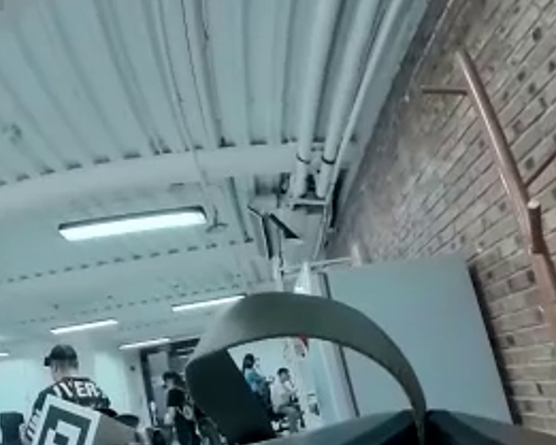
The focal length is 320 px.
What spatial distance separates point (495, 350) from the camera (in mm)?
877

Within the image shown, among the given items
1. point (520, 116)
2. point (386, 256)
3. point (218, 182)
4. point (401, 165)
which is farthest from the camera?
point (218, 182)

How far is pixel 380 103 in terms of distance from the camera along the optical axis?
5.976 feet

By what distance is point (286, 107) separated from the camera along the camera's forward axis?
2.38 m

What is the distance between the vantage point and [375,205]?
6.810 feet

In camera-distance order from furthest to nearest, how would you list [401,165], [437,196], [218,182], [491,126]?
[218,182] → [401,165] → [437,196] → [491,126]

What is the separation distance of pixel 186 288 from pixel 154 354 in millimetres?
1275

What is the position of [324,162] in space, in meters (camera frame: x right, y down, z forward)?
(0.307, -0.416, 2.261)

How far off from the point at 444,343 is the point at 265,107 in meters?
2.03

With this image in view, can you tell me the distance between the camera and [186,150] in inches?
108.13

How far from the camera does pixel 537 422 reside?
648 mm

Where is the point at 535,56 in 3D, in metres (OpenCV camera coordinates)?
(0.619, -0.481, 0.618)

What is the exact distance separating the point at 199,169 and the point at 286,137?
712mm

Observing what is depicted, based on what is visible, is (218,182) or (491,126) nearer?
(491,126)

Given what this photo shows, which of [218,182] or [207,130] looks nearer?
[207,130]

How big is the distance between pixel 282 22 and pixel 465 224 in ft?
4.86

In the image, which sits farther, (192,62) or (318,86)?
(192,62)

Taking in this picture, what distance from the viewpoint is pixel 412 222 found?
150.5 centimetres

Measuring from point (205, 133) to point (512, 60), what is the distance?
218.9 centimetres

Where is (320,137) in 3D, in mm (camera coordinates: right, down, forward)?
(273, -599, 2282)

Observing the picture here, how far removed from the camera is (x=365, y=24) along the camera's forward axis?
1.26m

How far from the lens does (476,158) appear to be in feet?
3.05

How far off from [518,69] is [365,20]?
29.71 inches
